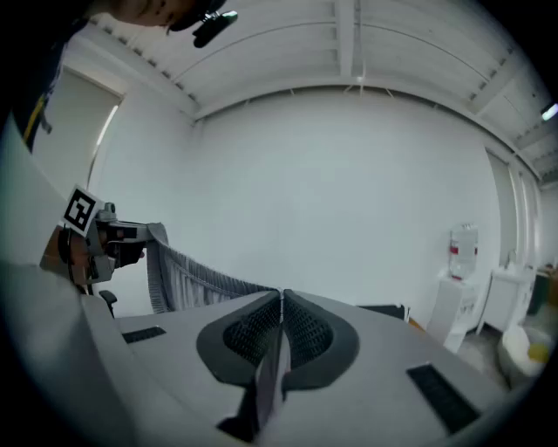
Point (361, 271) sits 93.8 cm from the camera.
The camera is separated from point (328, 109) by 113.6 cm.
Point (310, 140) has a depth from the camera of 115.5 cm.
The distance from the camera to point (351, 262) is 96.7 cm.
